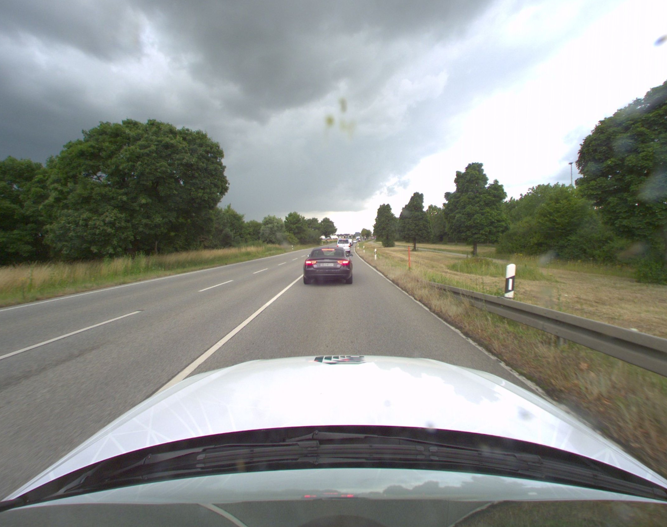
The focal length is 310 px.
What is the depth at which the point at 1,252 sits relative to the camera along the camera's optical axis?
1068 inches

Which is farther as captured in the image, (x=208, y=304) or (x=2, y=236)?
(x=2, y=236)

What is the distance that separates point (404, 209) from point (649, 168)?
130 ft

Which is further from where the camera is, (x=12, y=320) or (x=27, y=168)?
(x=27, y=168)

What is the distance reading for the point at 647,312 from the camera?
10.3 m

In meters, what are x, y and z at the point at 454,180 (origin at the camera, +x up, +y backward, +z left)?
(9.14, -33.19, -13.43)

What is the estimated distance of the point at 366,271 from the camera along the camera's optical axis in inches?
652

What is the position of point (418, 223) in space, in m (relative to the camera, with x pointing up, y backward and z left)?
(6.88, -51.63, -14.56)

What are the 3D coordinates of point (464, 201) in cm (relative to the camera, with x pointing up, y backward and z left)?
(646, -3147, -1372)

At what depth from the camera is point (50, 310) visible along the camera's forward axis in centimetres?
754

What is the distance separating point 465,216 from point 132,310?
3074 cm

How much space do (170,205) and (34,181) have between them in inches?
562

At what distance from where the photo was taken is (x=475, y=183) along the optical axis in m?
31.6

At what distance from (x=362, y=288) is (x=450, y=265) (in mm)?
16969

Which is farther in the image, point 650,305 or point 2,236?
point 2,236

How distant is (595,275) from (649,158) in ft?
26.9

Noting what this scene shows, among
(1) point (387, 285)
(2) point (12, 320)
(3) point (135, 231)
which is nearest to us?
(2) point (12, 320)

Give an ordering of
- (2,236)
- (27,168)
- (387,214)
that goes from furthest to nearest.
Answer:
(387,214) → (27,168) → (2,236)

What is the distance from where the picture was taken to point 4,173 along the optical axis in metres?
24.2

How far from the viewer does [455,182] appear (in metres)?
33.5

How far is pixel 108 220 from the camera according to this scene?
1745cm

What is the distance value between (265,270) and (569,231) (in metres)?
35.1

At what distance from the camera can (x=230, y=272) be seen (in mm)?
16680
